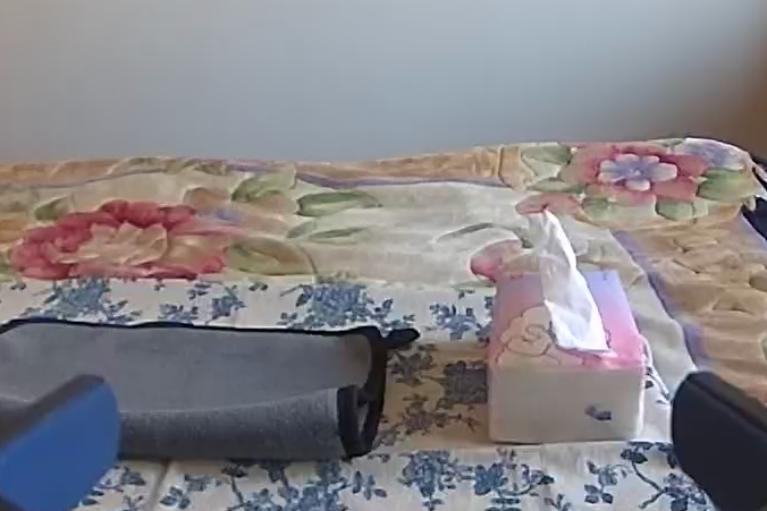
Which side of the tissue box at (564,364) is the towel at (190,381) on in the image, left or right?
left

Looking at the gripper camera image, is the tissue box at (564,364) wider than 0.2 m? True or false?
false

